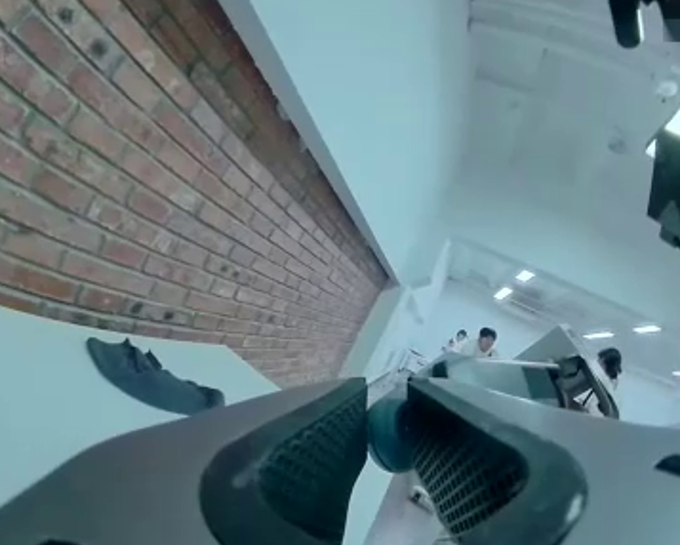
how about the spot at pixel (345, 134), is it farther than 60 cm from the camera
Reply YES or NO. YES.
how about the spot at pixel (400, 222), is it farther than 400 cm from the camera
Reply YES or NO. NO.
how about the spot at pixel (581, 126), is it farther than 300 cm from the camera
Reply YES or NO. NO.
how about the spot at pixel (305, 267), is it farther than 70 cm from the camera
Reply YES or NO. YES.
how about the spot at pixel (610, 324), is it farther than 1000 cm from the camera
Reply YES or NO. NO.
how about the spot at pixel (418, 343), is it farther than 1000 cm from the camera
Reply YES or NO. NO.
